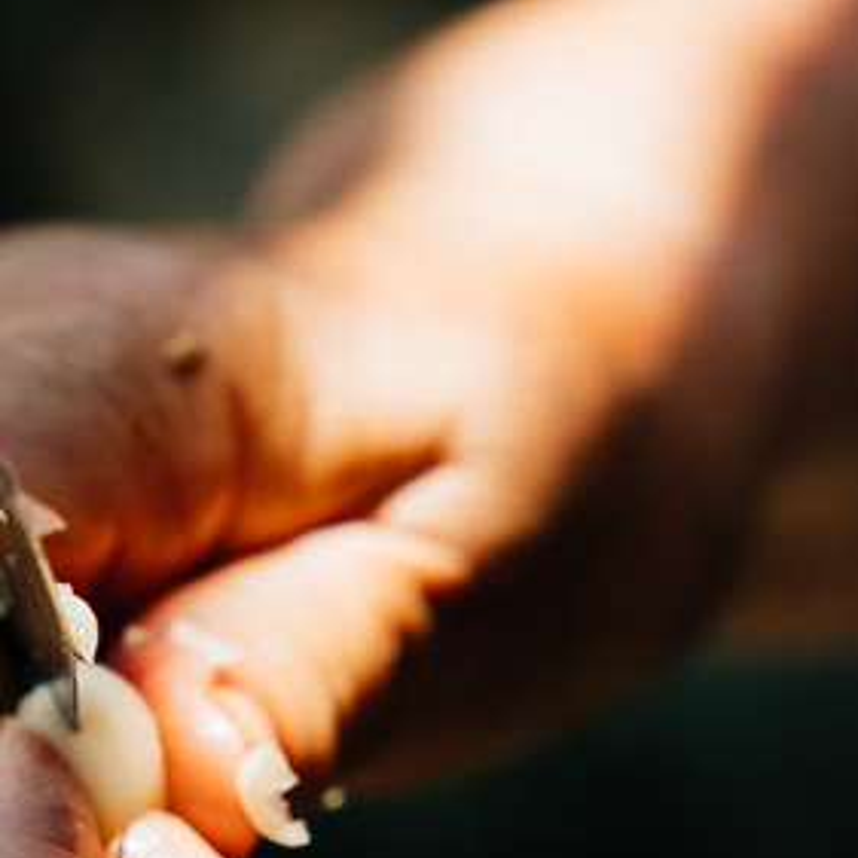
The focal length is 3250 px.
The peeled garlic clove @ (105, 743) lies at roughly 0.321 m from the camera.
